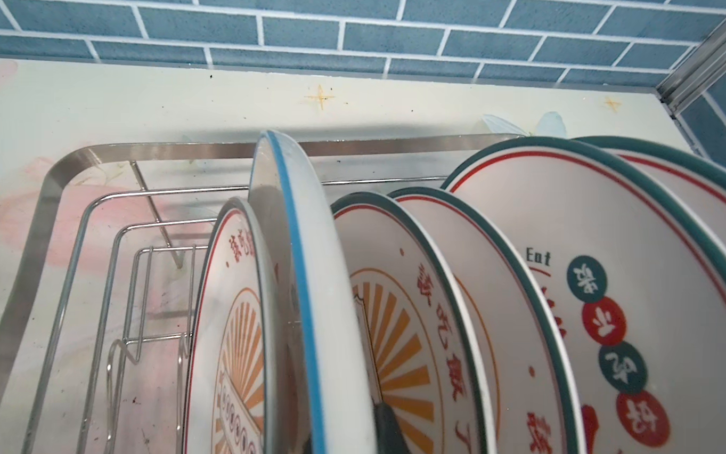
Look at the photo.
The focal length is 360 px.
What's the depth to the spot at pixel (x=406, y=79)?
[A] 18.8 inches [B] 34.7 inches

[A] 18.8 inches

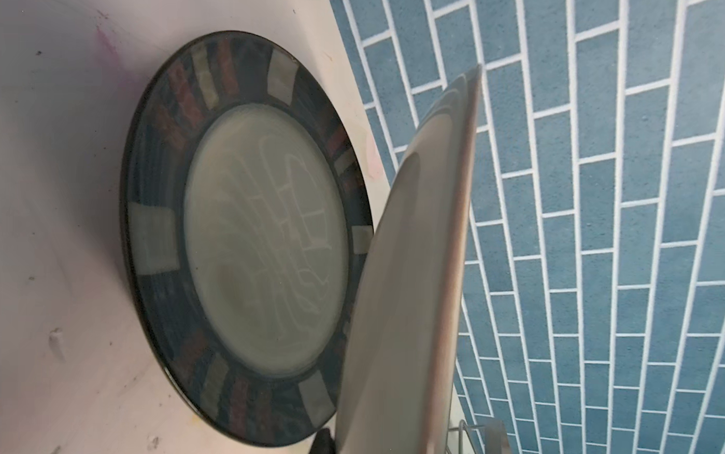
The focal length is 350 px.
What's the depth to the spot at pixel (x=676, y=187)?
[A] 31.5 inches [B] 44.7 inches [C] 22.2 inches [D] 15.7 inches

[D] 15.7 inches

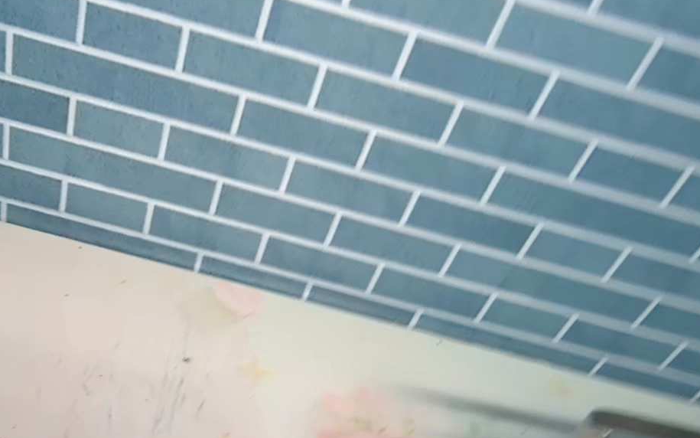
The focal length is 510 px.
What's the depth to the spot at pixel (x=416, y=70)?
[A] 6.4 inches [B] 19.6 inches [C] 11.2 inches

[B] 19.6 inches

